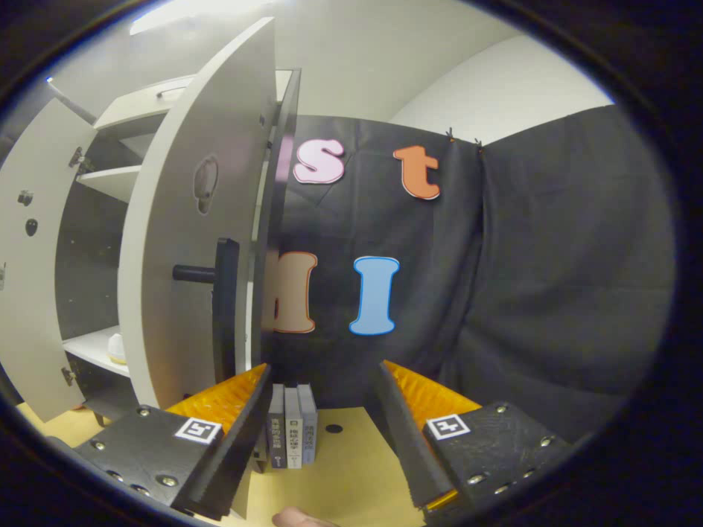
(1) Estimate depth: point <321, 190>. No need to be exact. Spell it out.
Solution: Eight hundred forty-seven millimetres
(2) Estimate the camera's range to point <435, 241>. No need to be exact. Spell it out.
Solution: Eight hundred ninety-seven millimetres
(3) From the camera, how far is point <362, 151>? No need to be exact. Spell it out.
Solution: Eight hundred eighty millimetres
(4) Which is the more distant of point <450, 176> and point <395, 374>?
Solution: Point <450, 176>
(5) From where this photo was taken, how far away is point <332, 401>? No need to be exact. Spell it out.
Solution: Eight hundred thirty millimetres
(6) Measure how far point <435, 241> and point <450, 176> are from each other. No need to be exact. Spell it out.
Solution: Three hundred forty-one millimetres
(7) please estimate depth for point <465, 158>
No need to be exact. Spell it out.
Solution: Nine hundred eighteen millimetres
